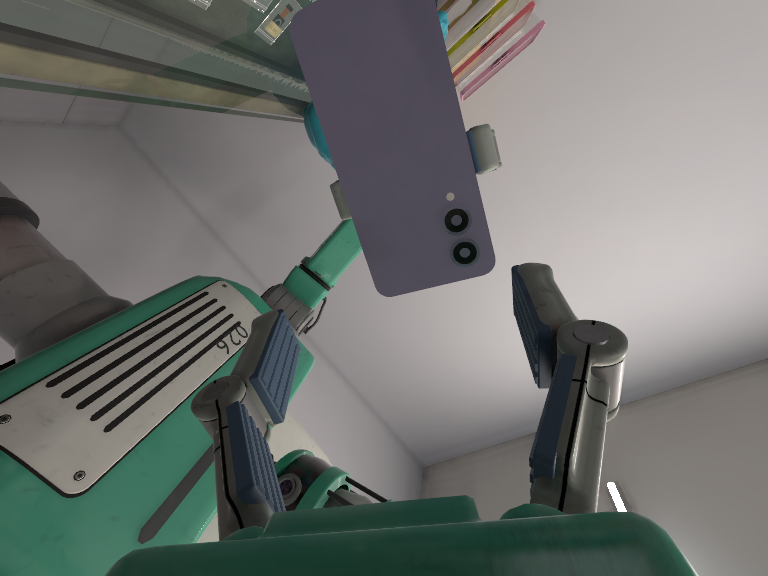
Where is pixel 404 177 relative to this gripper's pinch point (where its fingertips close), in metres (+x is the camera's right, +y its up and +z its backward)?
(0.006, 0.076, -0.054)

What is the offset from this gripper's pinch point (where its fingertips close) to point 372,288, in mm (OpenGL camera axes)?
(-64, 10, -1504)

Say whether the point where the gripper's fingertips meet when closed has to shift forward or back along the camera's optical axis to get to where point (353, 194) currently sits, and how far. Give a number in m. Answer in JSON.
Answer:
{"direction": "forward", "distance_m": 0.064}

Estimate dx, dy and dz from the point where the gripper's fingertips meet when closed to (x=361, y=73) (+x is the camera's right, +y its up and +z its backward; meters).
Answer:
(-0.017, 0.127, -0.043)

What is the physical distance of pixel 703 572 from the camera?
99.3cm

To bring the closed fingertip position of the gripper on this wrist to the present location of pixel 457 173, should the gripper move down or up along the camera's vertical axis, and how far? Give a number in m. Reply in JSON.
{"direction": "up", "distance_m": 0.075}

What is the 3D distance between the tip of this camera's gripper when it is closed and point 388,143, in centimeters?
10.6

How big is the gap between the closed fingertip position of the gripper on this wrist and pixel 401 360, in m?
1.70

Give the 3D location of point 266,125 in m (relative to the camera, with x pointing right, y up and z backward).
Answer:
(-0.523, 0.724, -1.412)

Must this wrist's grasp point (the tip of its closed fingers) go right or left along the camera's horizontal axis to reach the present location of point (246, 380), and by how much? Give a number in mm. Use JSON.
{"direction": "left", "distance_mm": 48}

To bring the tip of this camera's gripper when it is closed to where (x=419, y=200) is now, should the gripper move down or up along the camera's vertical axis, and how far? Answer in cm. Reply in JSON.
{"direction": "up", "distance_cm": 6.3}

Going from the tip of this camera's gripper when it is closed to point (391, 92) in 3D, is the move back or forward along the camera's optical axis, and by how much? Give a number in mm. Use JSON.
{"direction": "forward", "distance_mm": 42}

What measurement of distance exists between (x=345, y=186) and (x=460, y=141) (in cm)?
6.9

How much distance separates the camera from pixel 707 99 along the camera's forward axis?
105.7cm

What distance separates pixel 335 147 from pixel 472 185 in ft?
0.27

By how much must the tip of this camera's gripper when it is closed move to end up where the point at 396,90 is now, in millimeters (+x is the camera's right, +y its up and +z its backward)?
(1, 117, -41)

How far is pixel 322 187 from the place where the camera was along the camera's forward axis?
4.826ft

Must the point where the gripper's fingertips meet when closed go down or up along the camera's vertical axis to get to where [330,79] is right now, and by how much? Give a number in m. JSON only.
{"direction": "up", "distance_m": 0.127}

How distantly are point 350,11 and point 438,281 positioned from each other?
0.15m

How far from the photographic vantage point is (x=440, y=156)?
0.17 meters
